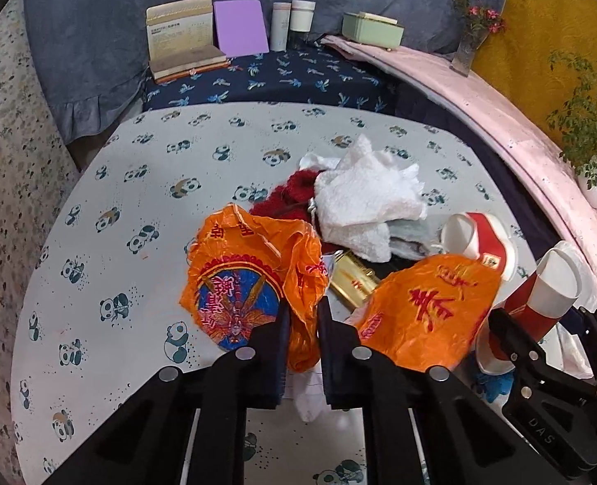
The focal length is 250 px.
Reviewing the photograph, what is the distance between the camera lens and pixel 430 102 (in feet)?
2.002

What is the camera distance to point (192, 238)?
0.226 m

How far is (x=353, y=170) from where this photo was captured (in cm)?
19.7

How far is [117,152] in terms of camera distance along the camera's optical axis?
30.1 cm

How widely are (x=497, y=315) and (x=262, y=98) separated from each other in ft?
1.847

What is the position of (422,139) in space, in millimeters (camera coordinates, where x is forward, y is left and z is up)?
(373, -212, 177)

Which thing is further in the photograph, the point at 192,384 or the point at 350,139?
the point at 350,139

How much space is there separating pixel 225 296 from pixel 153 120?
0.390 meters

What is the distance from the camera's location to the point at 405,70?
53.2cm

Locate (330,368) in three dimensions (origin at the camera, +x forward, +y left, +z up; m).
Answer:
(0.074, -0.010, -0.040)

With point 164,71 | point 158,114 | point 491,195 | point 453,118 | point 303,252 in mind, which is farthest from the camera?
point 453,118

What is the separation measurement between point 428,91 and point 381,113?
24.4 centimetres

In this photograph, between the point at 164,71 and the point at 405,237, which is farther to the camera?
the point at 164,71

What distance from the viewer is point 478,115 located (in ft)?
1.365

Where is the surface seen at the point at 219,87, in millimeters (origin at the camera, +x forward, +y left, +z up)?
(479, 181, 349)

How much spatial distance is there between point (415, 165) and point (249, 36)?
73.7 centimetres

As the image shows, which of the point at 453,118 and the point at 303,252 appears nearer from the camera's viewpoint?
the point at 303,252

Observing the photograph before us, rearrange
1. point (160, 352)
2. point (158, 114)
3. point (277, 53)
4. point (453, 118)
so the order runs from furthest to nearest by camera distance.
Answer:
1. point (277, 53)
2. point (453, 118)
3. point (158, 114)
4. point (160, 352)

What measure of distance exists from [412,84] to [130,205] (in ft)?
2.241

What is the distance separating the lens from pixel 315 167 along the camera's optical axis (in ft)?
0.960

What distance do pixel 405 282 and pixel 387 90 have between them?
725 millimetres

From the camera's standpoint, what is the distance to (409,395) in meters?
0.061

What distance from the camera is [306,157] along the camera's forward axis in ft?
0.999
